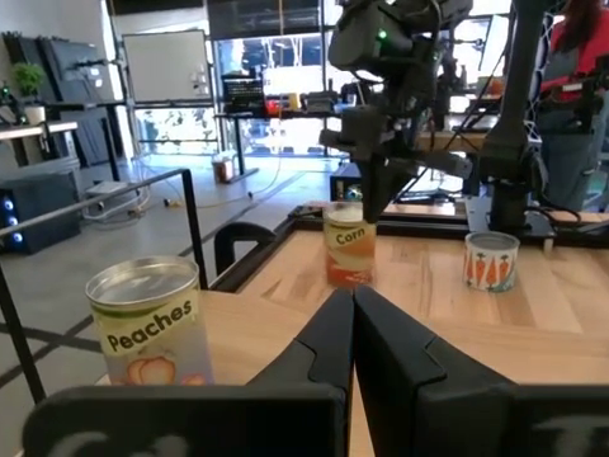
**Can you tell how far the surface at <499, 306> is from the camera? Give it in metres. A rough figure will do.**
about 0.5 m

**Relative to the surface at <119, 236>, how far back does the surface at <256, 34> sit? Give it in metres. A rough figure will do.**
about 1.0 m

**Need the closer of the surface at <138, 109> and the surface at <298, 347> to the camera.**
the surface at <298, 347>

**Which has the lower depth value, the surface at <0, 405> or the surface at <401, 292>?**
the surface at <401, 292>

